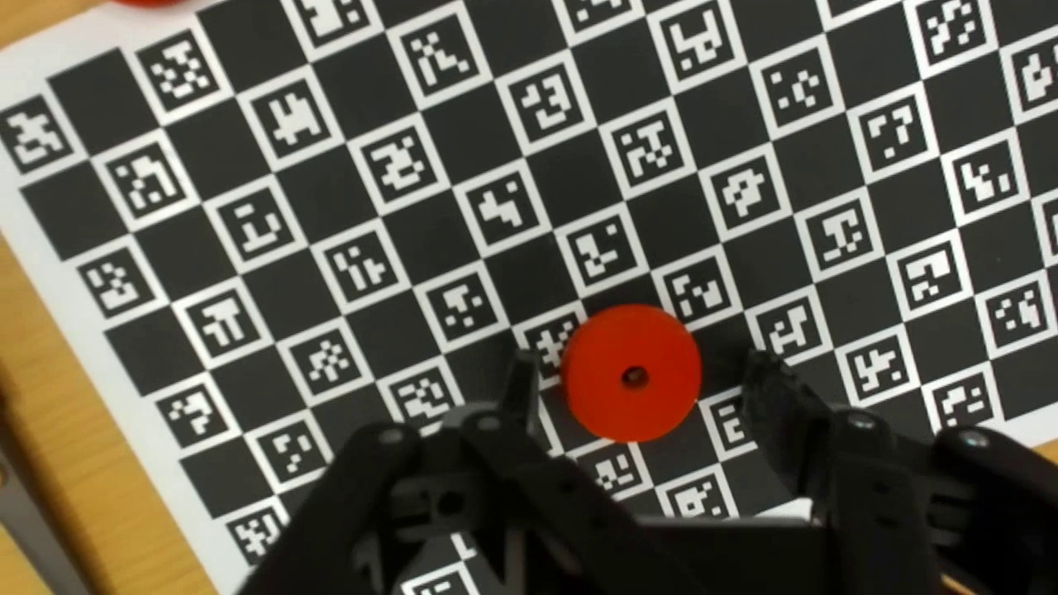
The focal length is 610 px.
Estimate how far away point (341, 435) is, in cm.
16.8
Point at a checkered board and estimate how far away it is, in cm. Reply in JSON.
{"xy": [340, 191], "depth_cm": 15.3}
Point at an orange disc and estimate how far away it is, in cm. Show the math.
Pixel: (630, 360)
Endpoints: (562, 373), (701, 373)
Apparent size = 701 - 562 = 139 px
Real size ~ 3.6 cm
Distance from the camera = focal length * real size / apparent size = 610 * 3.6 / 139 = 15.8 cm
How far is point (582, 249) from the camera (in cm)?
15.9
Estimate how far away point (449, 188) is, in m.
0.154
